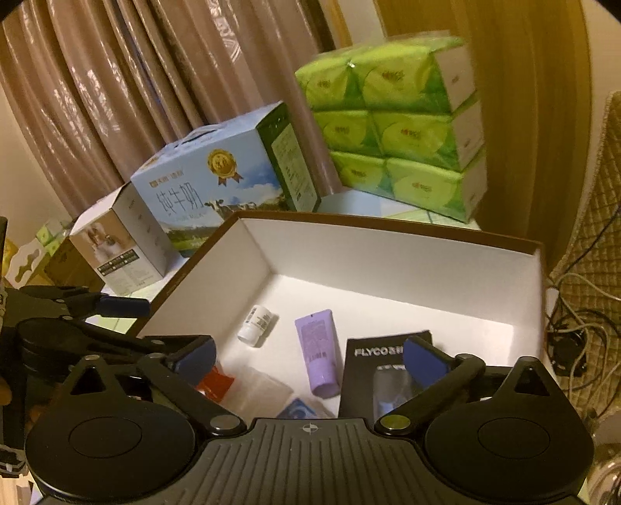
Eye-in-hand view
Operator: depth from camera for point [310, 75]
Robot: 378 mm
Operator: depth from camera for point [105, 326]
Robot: 481 mm
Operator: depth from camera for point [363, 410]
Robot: 208 mm
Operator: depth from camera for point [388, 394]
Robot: 211 mm
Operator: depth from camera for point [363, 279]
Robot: 326 mm
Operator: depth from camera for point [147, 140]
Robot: 1164 mm
